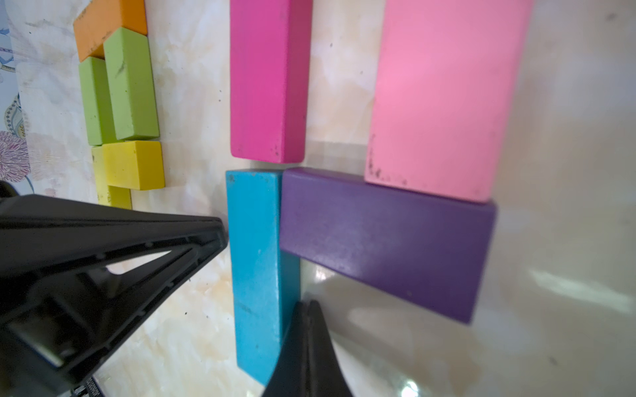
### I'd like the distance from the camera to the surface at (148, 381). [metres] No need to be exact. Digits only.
0.21

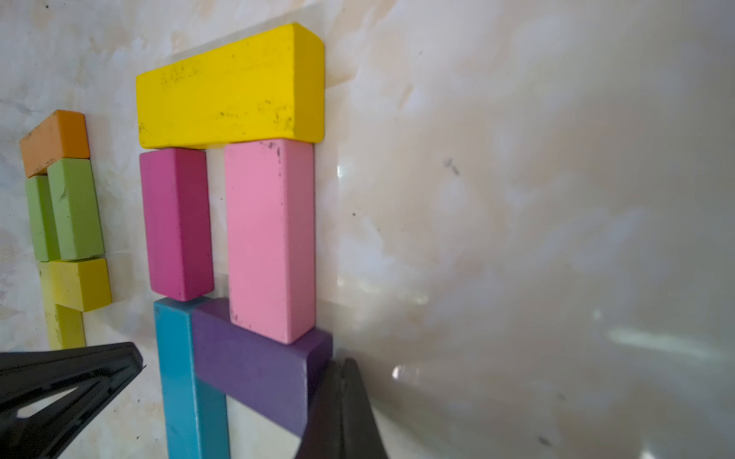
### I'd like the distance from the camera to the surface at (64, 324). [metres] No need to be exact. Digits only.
0.20

